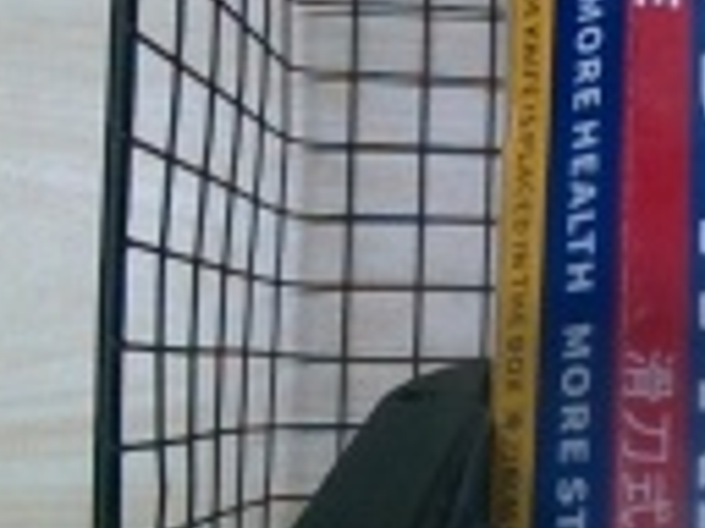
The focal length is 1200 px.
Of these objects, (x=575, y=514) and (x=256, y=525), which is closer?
(x=575, y=514)

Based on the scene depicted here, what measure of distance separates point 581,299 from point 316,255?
0.149 meters

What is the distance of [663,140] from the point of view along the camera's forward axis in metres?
0.091

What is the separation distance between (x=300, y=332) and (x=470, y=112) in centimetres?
5.3

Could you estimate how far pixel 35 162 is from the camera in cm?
24.9

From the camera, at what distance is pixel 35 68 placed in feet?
0.821

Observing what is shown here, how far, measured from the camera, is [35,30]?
0.823ft

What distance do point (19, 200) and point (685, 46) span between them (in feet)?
0.580

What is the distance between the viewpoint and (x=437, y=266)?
232 millimetres

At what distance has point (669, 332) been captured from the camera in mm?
86

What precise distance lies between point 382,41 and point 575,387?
159mm

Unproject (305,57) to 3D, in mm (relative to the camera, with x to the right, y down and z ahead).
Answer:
(-7, -38, 239)

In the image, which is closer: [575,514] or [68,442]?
[575,514]

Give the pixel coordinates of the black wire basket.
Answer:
(311,129)

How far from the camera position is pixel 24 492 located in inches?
9.55

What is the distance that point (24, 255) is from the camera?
0.811 ft

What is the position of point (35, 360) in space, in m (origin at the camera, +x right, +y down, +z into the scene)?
(-0.056, 0.019, 0.245)
